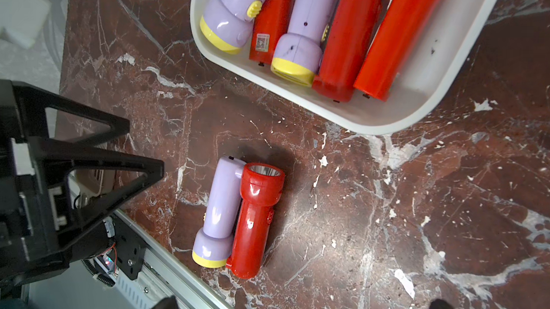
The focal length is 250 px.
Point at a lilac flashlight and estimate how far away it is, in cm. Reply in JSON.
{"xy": [297, 54], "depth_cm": 22.1}
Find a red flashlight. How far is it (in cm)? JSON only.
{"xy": [262, 178], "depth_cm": 25.1}
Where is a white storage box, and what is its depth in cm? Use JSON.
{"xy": [420, 87], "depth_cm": 21.9}
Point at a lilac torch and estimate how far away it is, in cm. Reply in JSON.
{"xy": [232, 8], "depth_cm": 22.8}
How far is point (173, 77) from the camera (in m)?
0.360
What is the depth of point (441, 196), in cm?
21.8
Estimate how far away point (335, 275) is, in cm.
26.7
